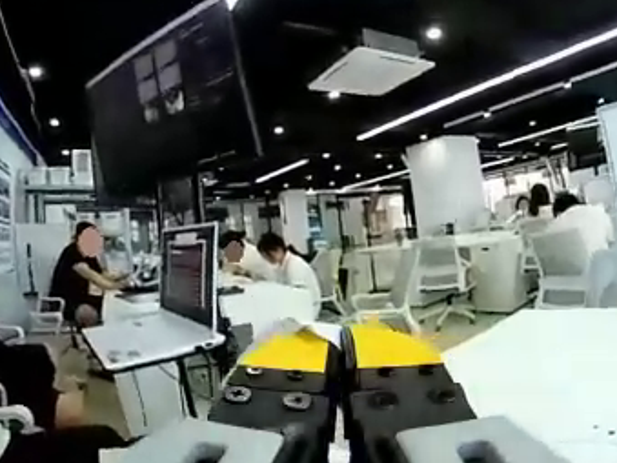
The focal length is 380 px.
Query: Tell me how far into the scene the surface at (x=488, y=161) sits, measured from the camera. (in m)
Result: 4.60 meters
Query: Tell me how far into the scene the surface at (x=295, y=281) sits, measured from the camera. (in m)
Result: 2.75 meters
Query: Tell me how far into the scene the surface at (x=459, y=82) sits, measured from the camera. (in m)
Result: 4.24 meters
